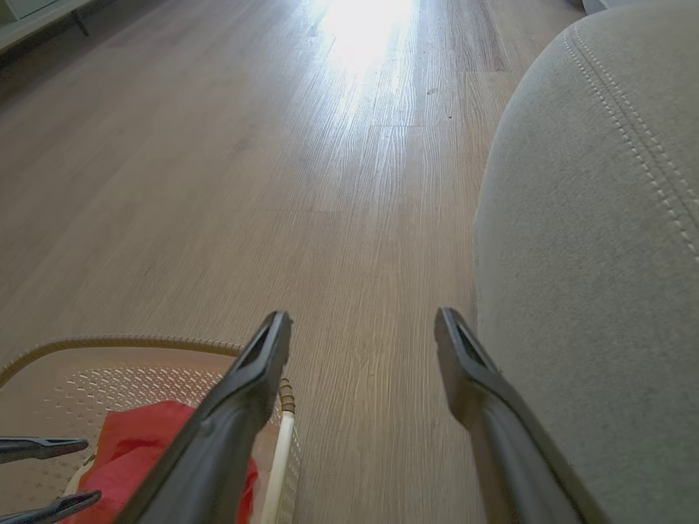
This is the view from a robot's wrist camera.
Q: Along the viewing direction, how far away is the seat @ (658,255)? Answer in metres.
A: 0.144 metres
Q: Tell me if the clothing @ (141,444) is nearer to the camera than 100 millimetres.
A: No
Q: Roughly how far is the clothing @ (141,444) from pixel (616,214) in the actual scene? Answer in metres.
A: 0.398 metres
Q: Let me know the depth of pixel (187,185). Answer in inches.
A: 28.9 inches
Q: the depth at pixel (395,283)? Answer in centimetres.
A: 53.5 centimetres
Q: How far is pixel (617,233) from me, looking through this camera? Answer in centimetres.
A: 16.8 centimetres
